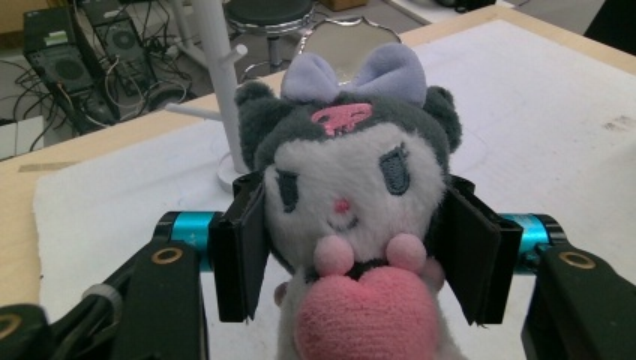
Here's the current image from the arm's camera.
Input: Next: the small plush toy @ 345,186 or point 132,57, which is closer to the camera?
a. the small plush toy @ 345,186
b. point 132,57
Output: a
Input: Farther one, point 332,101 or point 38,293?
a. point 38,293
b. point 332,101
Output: a
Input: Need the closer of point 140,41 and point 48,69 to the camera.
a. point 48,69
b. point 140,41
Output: a
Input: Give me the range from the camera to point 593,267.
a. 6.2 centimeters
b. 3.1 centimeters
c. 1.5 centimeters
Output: a
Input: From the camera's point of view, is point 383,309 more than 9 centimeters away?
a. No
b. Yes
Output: a
